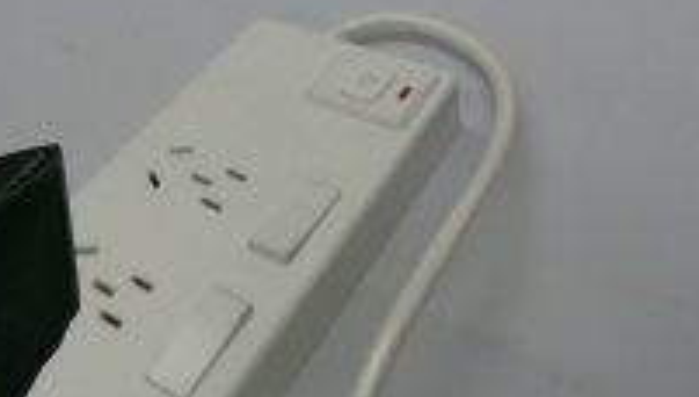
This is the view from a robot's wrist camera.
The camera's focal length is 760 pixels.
Pixel <679, 329> has a depth from the camera of 21.2 cm.
From where the picture was taken, pixel <262, 196> is about 22.7 cm away.
The depth of pixel <210, 106> is 25.6 cm.
The camera's distance to pixel <196, 283> comes out to 21.0 cm.
The estimated depth of pixel <213, 95> from the camera is 25.9 cm.
Measured in 3D, the distance from pixel <262, 196> to pixel <196, 283> is 3.3 cm.
